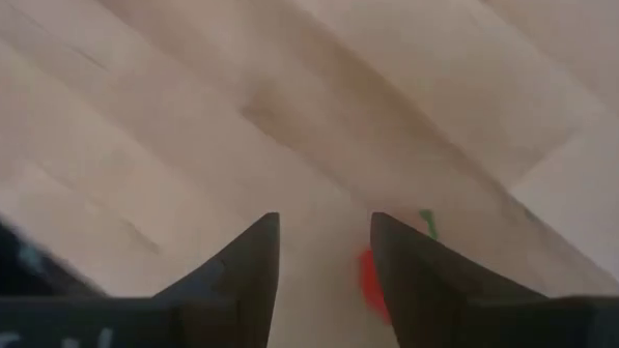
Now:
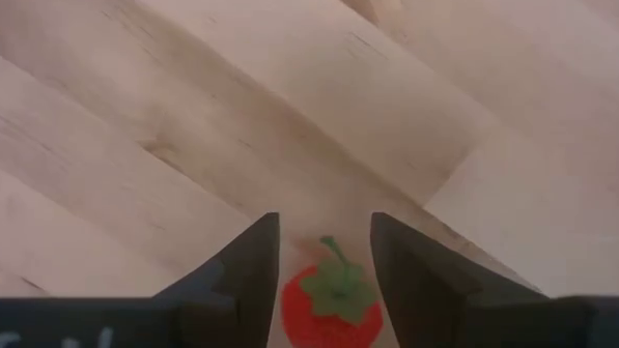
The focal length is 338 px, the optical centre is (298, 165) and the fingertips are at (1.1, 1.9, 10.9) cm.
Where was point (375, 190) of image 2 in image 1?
[460, 169]
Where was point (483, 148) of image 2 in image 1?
[580, 137]
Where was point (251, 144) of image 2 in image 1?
[341, 115]
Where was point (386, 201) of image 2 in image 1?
[470, 181]
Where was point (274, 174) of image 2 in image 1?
[360, 145]
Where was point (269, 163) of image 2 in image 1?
[356, 134]
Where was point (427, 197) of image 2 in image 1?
[513, 181]
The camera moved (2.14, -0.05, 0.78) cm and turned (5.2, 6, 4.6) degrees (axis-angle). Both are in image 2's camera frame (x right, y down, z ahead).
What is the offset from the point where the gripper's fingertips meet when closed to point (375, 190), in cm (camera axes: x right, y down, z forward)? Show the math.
In image 1: (460, 169)
Lens distortion: small
Without the rotation = (460, 169) rotated by (-5.2, -6, -4.6) degrees = (420, 188)
Parallax in x = 420 − 375 = 45 px
Pixels from centre = 420 − 298 = 122 px
Depth = (focal length × move right − pixels from centre × move ahead) / parallax = (338 × 2.14 − 122 × 0.78) / 45 = (723.32 − 95.16) / 45 = 628.16 / 45 = 14.0 cm
Right of the camera = (x − centre x) × depth / focal length = (375 − 298) × 14.0 / 338 = 3.2 cm
Down from the camera = (y − centre y) × depth / focal length = (190 − 165) × 14.0 / 338 = 1.0 cm
Offset = (right, down, depth) − fingertips = (3.2, 1.0, 14.0) − (1.1, 1.9, 10.9) = (2.1, -0.9, 3.1) cm
If I closed now, would that point be between the fingertips? no
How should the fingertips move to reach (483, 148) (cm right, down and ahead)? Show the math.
In image 1: (580, 137)
Lens distortion: small
Without the rotation = (580, 137) rotated by (-5.2, -6, -4.6) degrees = (522, 149)
Parallax in x = 522 − 483 = 39 px
Pixels from centre = 522 − 298 = 224 px
Depth = (focal length × move right − pixels from centre × move ahead) / parallax = (338 × 2.14 − 224 × 0.78) / 39 = (723.32 − 174.72) / 39 = 548.6 / 39 = 14.1 cm
Right of the camera = (x − centre x) × depth / focal length = (483 − 298) × 14.1 / 338 = 7.7 cm
Down from the camera = (y − centre y) × depth / focal length = (148 − 165) × 14.1 / 338 = -0.7 cm
Offset = (right, down, depth) − fingertips = (7.7, -0.7, 14.1) − (1.1, 1.9, 10.9) = (6.6, -2.6, 3.2) cm
If I closed now, would that point be between the fingertips? no
